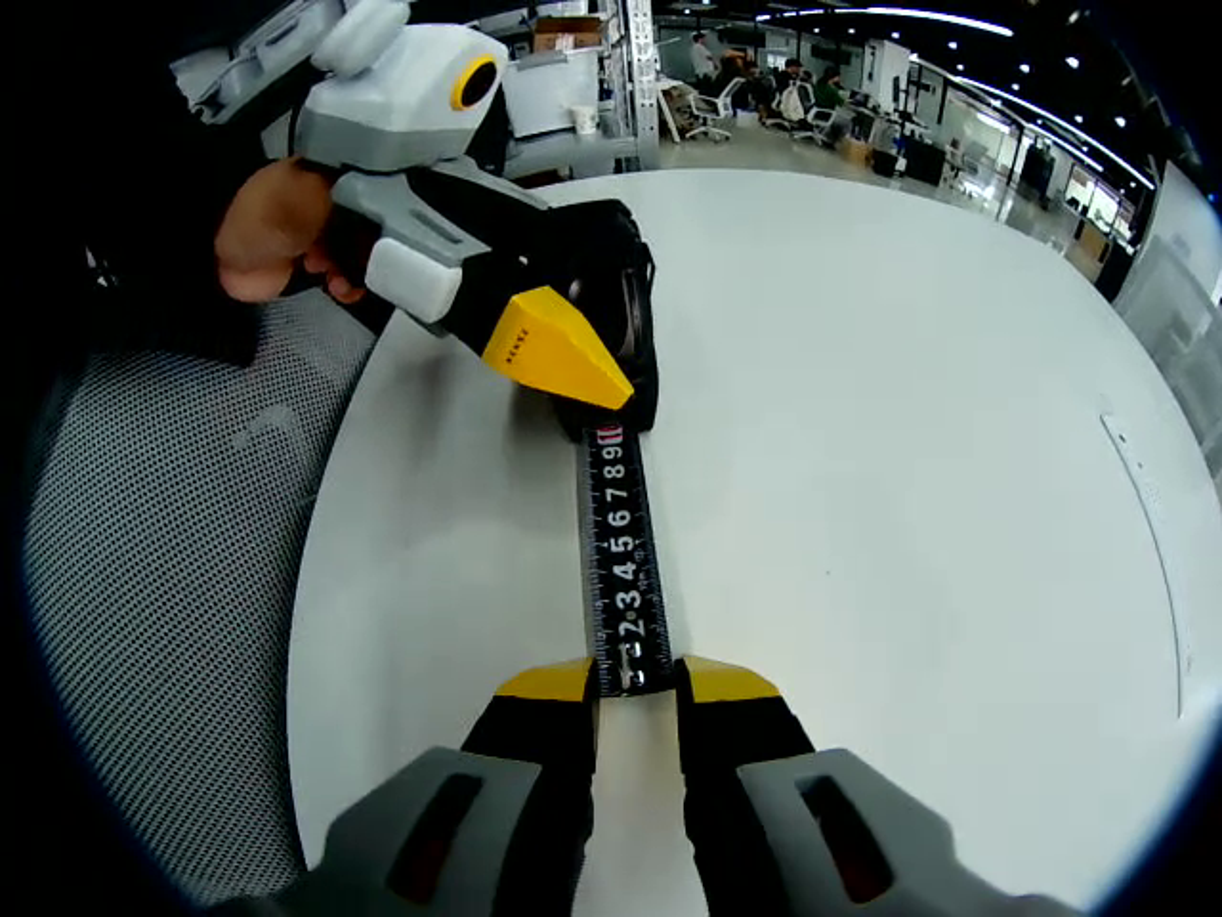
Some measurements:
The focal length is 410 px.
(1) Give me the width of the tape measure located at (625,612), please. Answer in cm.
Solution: 2.2 cm
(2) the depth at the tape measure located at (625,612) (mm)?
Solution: 115 mm
